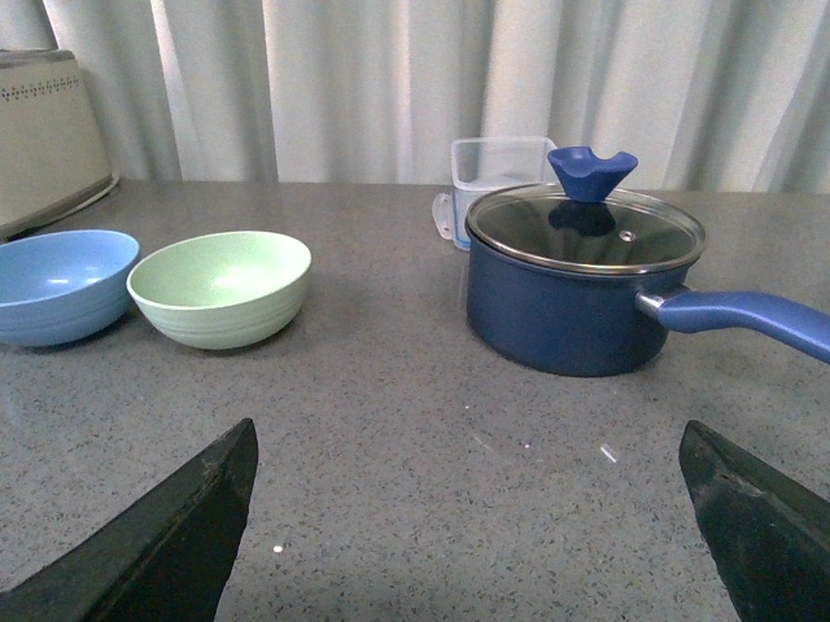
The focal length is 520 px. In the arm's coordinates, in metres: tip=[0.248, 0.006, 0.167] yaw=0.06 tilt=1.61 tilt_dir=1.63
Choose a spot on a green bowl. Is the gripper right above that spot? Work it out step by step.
Green bowl: pixel (222, 287)
Spot straight below the gripper: below the image
Error right in the image ≈ -0.184 m
Error up in the image ≈ 0.337 m
Image right, in the arm's axes = (cos(yaw), sin(yaw)) = (cos(0.06), sin(0.06)) = (0.998, 0.060)
Image up, in the arm's axes = (-sin(yaw), cos(yaw)) = (-0.060, 0.998)
Move = error right × image right + error up × image up = -0.184 × (0.998, 0.060) + 0.337 × (-0.060, 0.998) = (-0.204, 0.325) m
Target = tip + move = (0.248, 0.006) + (-0.204, 0.325) = (0.044, 0.331) m
Distance to move = √((-0.204)² + 0.325²) = 0.384 m
Lined up (within 0.02 m)? 0.384 ≥ 0.02, so no
